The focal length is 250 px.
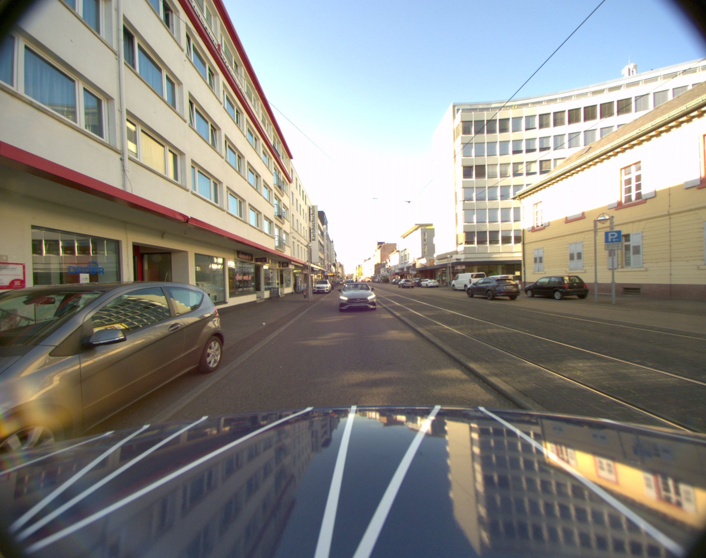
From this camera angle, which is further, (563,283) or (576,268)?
(576,268)

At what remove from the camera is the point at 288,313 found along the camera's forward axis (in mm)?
13094

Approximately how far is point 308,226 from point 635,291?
3704 cm

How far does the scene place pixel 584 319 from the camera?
8.46 m

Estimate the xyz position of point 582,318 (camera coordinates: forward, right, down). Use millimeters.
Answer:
(9236, 8491, 1358)

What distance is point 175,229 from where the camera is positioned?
7783 mm

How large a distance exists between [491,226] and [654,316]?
2933 centimetres

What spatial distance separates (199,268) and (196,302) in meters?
10.4

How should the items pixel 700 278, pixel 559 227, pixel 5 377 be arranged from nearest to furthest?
pixel 5 377, pixel 700 278, pixel 559 227

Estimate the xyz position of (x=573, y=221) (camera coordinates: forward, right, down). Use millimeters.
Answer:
(18095, 15974, -4370)

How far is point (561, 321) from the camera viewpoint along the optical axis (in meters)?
8.31

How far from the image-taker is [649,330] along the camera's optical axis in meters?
6.67

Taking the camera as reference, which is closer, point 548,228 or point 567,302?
point 567,302

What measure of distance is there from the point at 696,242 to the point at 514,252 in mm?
25048

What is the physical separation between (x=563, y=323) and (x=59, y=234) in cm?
1374

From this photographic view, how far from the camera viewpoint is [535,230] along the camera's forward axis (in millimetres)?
21755

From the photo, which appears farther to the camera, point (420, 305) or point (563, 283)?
point (563, 283)

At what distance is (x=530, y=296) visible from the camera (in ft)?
56.2

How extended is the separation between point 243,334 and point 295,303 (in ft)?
33.2

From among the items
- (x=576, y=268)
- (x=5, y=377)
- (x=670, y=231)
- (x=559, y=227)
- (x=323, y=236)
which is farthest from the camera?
(x=323, y=236)

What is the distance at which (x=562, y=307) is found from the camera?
484 inches

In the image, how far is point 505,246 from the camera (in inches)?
1406

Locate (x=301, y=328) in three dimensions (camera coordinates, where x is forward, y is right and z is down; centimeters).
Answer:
(891, -192, 168)
